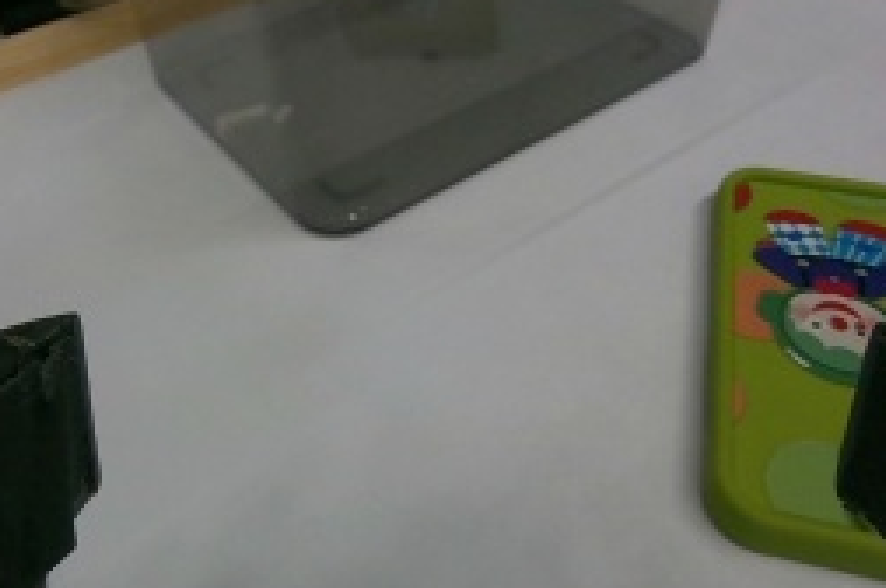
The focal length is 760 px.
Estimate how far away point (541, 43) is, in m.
0.282
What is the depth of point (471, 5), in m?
0.250
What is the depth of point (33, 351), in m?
0.076
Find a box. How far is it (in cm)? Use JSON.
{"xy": [386, 33], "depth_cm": 23.7}
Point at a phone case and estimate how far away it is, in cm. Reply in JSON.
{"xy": [835, 264], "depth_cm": 25.2}
